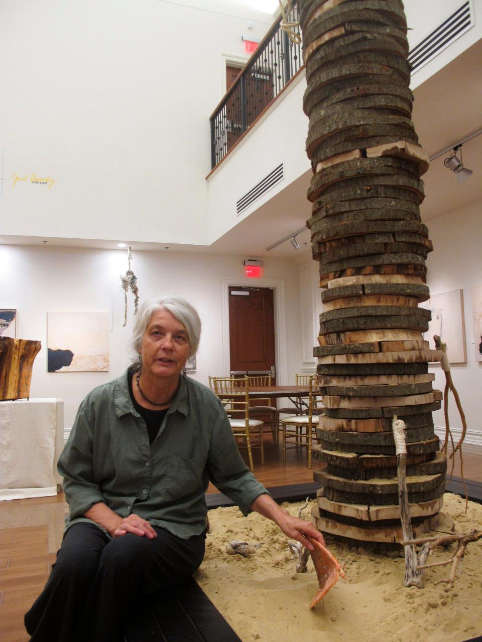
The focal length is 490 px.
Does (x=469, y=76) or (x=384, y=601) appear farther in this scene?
(x=469, y=76)

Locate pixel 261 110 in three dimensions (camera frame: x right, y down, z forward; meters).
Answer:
(0.28, -2.91, 6.76)

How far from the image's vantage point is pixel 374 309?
5.67ft

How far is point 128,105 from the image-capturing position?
7.73 meters

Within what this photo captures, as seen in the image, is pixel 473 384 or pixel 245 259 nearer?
pixel 473 384

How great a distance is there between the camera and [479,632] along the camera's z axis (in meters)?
1.24

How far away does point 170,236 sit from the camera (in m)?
7.70

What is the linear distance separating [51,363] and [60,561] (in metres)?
6.68

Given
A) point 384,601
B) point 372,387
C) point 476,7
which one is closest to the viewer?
point 384,601

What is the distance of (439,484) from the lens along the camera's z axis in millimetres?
1740

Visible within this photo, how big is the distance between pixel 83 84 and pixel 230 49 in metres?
2.76

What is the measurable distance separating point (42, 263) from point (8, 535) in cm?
531

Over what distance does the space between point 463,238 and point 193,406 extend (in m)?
5.60

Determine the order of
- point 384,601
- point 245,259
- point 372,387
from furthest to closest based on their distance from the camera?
point 245,259 > point 372,387 > point 384,601

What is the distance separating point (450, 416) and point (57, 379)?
5714mm

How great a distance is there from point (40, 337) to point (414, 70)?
245 inches

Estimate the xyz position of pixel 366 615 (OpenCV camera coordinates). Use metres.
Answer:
(0.35, 0.81, 1.35)

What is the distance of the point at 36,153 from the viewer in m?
7.16

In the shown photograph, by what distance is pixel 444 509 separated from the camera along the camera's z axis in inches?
86.5

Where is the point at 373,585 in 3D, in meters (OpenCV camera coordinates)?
(0.41, 0.81, 1.50)

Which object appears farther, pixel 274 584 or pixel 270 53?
pixel 270 53

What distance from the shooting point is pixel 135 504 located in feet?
5.24

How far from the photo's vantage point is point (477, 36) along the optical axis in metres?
3.10
